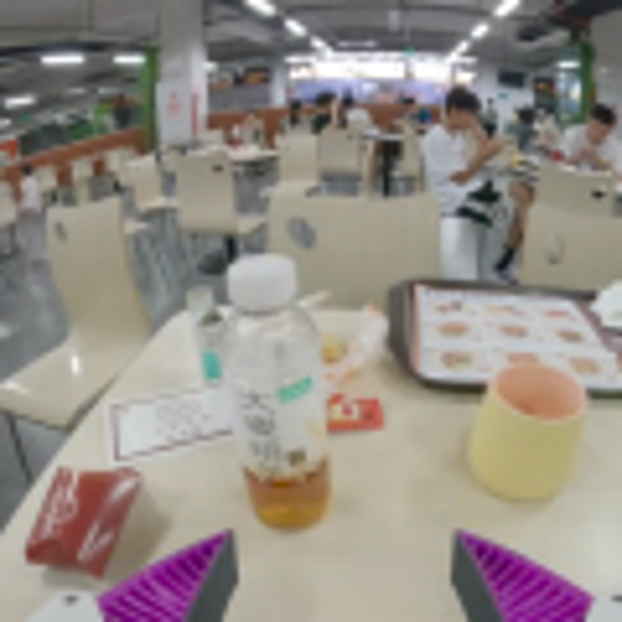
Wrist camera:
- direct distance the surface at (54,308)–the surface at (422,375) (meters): 3.118
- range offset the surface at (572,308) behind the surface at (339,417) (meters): 0.204
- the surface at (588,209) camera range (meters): 1.610
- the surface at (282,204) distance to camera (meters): 0.897
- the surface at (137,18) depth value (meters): 5.897
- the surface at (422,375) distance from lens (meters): 0.491
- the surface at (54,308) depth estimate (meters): 2.897
